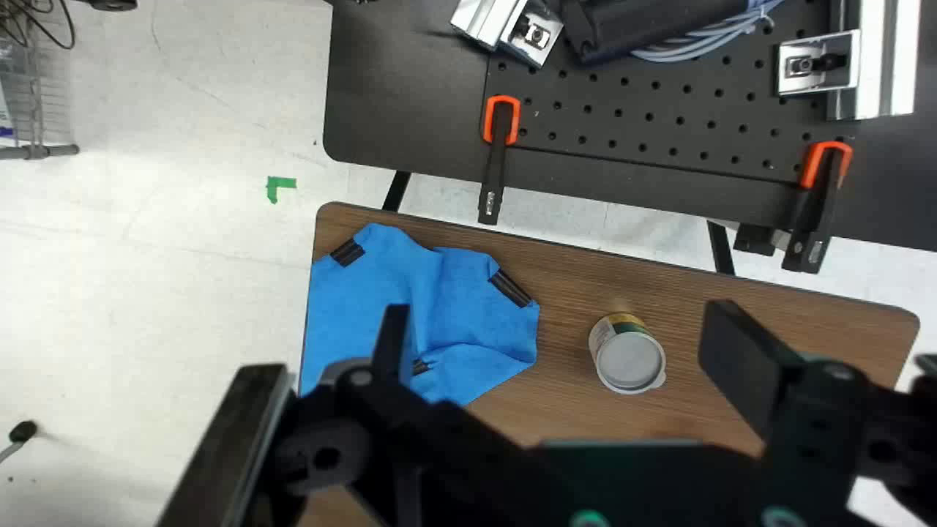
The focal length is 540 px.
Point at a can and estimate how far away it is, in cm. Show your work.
Pixel: (629, 359)
Endpoints: (614, 311), (640, 392)
Size in pixels = sqrt((640 - 614)^2 + (392 - 311)^2) = 85 px
True size: about 8.5 cm
Depth = focal length * true size / size in pixels = 540 * 8.5 / 85 = 54.0 cm
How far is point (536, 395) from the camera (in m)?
0.59
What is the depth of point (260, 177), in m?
1.25
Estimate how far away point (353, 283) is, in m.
0.59
